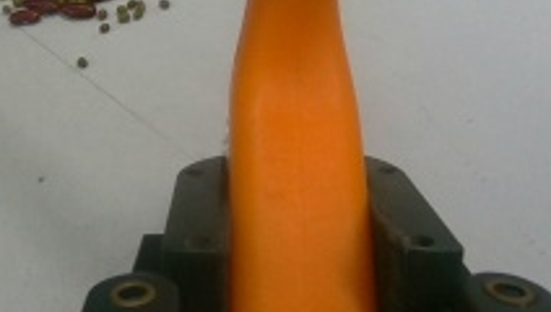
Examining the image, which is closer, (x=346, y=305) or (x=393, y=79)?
(x=346, y=305)

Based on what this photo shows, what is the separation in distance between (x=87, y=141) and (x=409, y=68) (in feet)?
0.48

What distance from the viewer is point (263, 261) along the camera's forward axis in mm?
84

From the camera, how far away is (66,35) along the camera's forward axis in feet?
0.86

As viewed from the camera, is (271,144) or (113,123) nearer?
(271,144)

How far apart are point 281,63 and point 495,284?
54 millimetres

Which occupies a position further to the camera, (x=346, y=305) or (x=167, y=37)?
(x=167, y=37)

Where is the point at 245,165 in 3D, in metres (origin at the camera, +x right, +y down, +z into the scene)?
(-0.005, 0.002, 0.094)

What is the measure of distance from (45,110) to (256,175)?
0.17 m

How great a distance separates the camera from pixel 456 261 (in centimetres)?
7.6

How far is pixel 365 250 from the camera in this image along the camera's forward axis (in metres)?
0.09

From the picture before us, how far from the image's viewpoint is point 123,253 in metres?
0.20

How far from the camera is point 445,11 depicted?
29.1 cm

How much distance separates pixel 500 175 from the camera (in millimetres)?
234

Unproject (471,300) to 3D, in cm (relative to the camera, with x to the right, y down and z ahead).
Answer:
(2.4, 1.8, 7.0)

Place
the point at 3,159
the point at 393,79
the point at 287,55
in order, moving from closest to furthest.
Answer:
the point at 287,55, the point at 3,159, the point at 393,79

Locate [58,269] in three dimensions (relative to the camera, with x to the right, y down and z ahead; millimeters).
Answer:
(-78, 41, 197)

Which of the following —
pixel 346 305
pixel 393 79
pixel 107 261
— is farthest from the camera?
pixel 393 79

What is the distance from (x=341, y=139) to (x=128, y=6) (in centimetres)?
21.0

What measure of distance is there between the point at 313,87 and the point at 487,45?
0.20m

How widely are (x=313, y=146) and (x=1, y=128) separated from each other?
0.18 metres

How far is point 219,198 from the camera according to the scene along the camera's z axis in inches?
3.60

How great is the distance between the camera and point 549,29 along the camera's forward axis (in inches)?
11.31
